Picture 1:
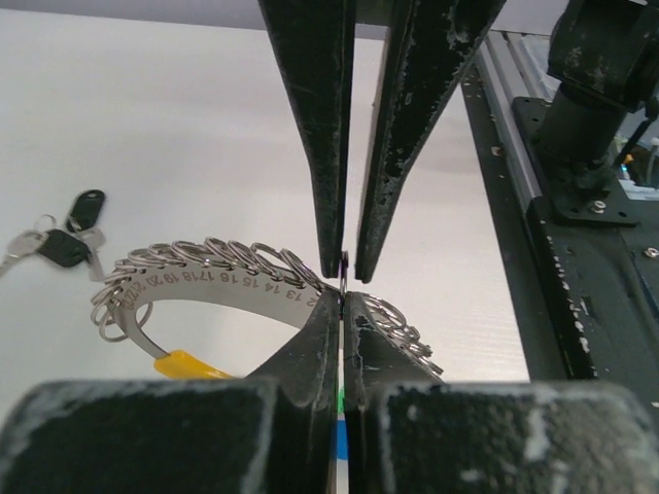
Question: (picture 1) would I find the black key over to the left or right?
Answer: left

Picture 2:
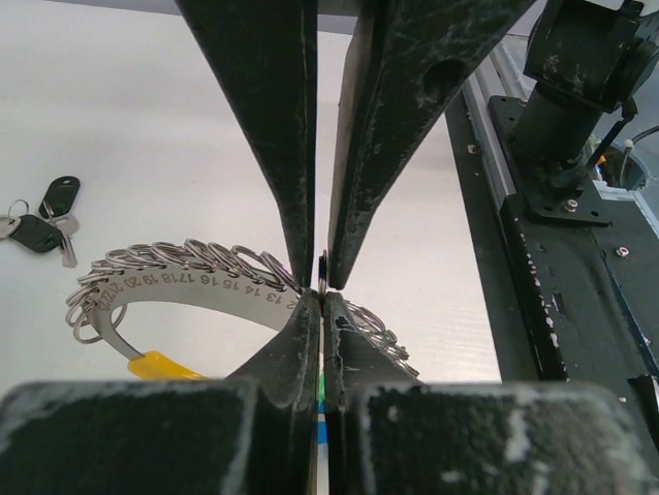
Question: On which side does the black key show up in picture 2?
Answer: left

